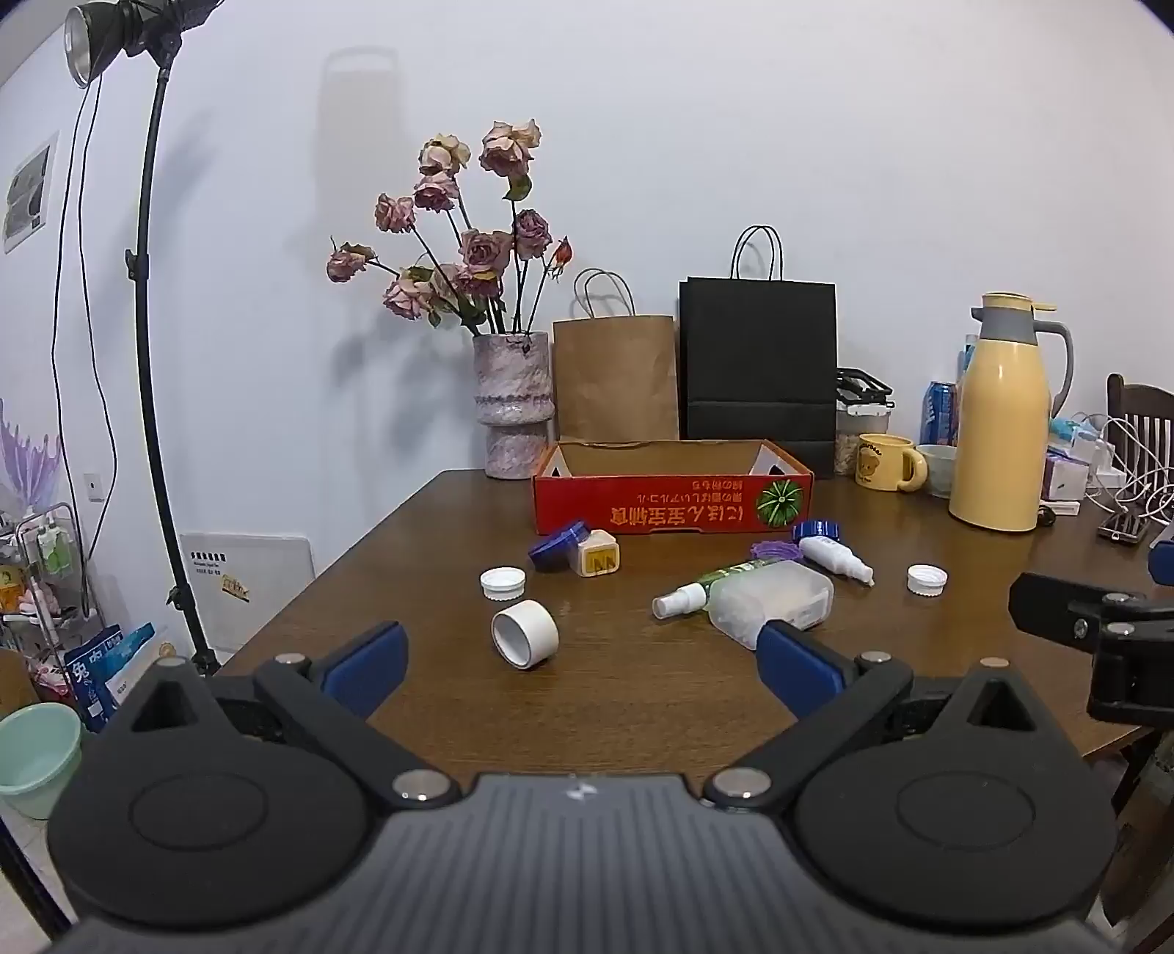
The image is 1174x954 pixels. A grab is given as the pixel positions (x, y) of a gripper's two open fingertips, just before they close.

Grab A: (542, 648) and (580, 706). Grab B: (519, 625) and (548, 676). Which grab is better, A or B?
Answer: B

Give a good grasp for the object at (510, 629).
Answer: [[490, 665], [561, 628]]

